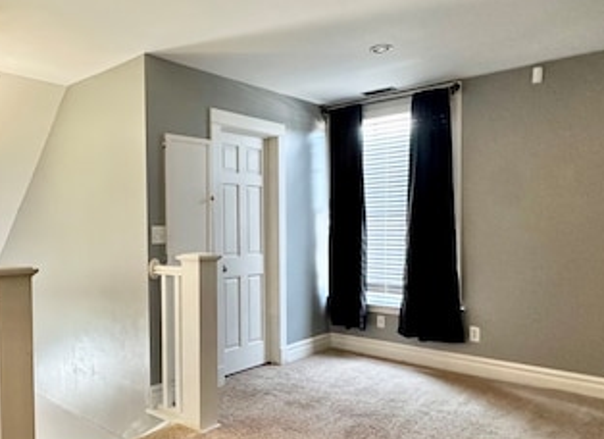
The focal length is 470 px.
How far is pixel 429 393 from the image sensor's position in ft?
11.7

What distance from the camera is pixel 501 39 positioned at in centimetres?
338

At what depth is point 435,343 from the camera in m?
4.23

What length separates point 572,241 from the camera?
12.3ft

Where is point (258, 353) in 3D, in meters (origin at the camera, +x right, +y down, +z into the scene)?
(-0.42, 1.17, 4.11)

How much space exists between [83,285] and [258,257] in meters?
1.50

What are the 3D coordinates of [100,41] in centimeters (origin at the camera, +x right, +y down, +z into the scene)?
(-131, -114, 288)

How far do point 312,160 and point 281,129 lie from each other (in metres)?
0.53

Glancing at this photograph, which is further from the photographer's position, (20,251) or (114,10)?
(20,251)

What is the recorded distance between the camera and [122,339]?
3.27m

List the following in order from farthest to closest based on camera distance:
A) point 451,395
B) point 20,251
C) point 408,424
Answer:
point 20,251
point 451,395
point 408,424

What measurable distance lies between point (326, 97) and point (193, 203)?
1772 mm

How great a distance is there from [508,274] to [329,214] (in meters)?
1.58

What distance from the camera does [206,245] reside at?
11.7 ft

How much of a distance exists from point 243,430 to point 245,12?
2400mm

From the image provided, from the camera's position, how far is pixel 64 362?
3.73 meters

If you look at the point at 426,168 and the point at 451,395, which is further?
the point at 426,168

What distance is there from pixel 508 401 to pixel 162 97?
315 cm

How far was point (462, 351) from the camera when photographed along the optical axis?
13.5 feet

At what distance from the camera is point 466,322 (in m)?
4.11

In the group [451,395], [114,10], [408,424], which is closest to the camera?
[114,10]

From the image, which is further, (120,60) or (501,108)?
(501,108)

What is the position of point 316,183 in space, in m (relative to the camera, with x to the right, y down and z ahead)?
(0.08, -0.33, 4.67)
